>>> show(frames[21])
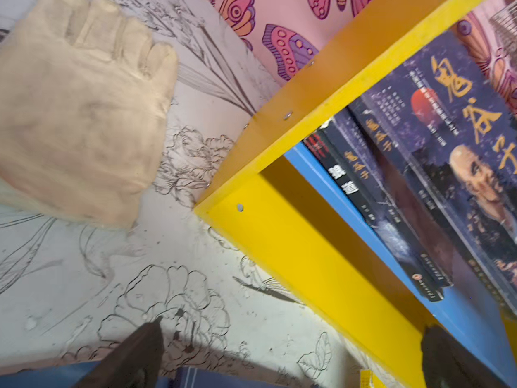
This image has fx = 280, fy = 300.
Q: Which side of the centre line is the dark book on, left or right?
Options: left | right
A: right
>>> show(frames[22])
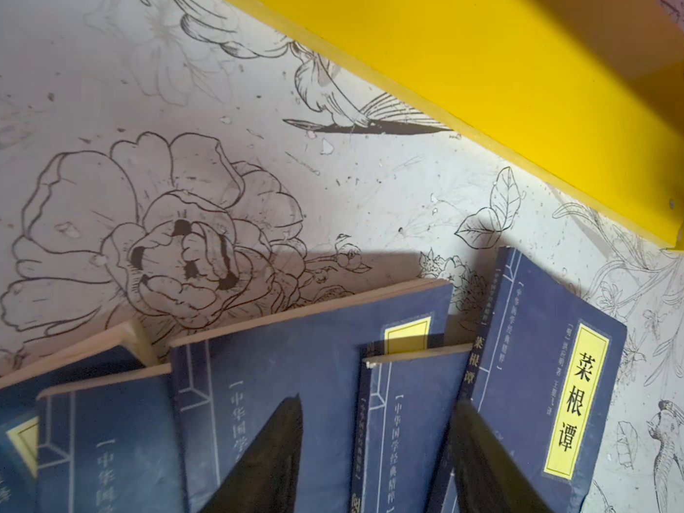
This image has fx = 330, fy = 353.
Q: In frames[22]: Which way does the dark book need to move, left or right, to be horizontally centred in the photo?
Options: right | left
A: right
